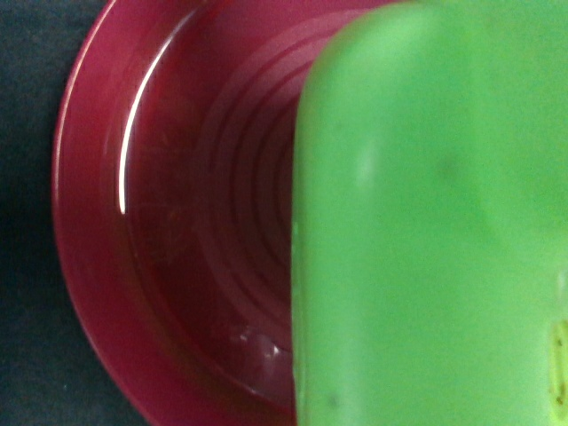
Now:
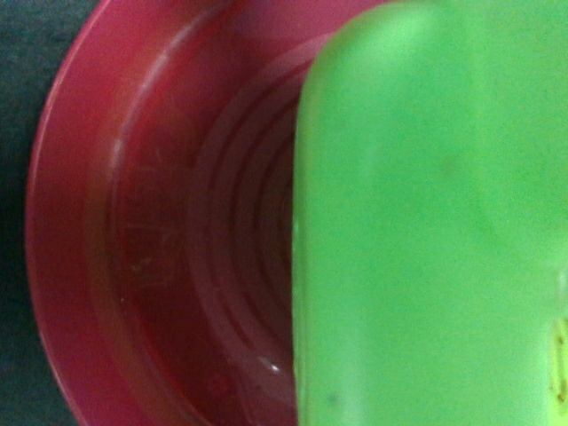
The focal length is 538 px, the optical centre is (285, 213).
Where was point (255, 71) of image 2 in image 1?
[252, 51]
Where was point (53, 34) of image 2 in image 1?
[73, 19]
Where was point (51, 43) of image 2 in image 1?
[70, 27]
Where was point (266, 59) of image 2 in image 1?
[262, 40]
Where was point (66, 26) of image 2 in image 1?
[83, 12]
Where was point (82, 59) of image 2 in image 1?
[99, 41]
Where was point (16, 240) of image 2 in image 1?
[42, 205]
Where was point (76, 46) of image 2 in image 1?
[94, 29]
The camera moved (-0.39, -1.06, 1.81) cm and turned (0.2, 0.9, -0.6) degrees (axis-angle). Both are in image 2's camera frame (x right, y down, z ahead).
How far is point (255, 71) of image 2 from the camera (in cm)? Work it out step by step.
In image 1: (252, 51)
Lens distortion: small
With the camera's turn undone = (252, 51) rotated by (-0.2, -0.9, 0.6) degrees = (245, 52)
Disparity in y = 52 − 71 = -19 px
Pixels from centre = 52 − 213 = -161 px
Depth = (focal length × move down − pixels from centre × move ahead) / disparity = (538 × (-1.06) − (-161) × 1.81) / (-19) = (-570.28 − (-291.41)) / (-19) = -278.87 / (-19) = 14.7 cm
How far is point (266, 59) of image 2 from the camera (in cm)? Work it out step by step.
In image 1: (262, 40)
Lens distortion: small
With the camera's turn undone = (262, 40) rotated by (-0.2, -0.9, 0.6) degrees = (255, 42)
Disparity in y = 42 − 59 = -17 px
Pixels from centre = 42 − 213 = -171 px
Depth = (focal length × move down − pixels from centre × move ahead) / disparity = (538 × (-1.06) − (-171) × 1.81) / (-17) = (-570.28 − (-309.51)) / (-17) = -260.77 / (-17) = 15.3 cm
